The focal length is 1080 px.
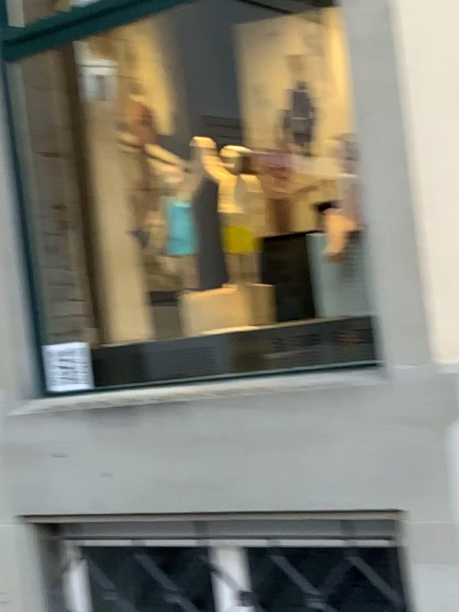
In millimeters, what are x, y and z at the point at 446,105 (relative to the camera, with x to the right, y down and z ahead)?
(608, -562, 3043)

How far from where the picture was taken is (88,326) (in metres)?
4.52

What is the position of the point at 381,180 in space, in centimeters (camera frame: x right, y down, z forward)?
(45, -37, 322)

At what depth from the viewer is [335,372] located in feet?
13.1

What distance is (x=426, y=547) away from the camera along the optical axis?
10.2 ft

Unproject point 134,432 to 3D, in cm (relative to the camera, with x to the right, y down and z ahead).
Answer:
(-33, 43, 368)

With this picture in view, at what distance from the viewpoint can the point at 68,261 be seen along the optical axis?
454cm

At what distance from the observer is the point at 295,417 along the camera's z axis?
11.0 ft

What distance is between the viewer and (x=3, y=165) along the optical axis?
3.97 m

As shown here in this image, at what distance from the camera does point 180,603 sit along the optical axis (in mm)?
4019

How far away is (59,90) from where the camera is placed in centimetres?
456

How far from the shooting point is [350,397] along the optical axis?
10.6ft
